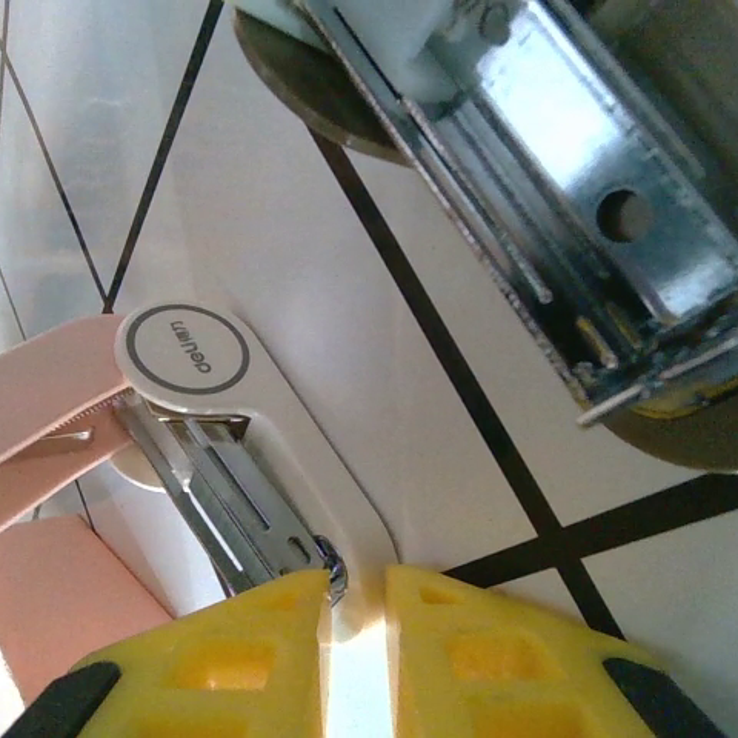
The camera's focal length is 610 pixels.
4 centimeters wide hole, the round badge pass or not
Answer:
Yes.
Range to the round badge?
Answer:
10.5 centimeters.
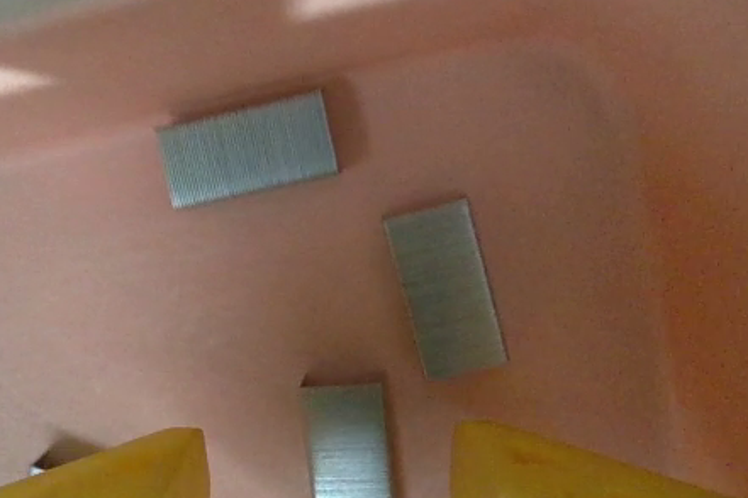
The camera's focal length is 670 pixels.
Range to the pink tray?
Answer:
9.2 centimeters.
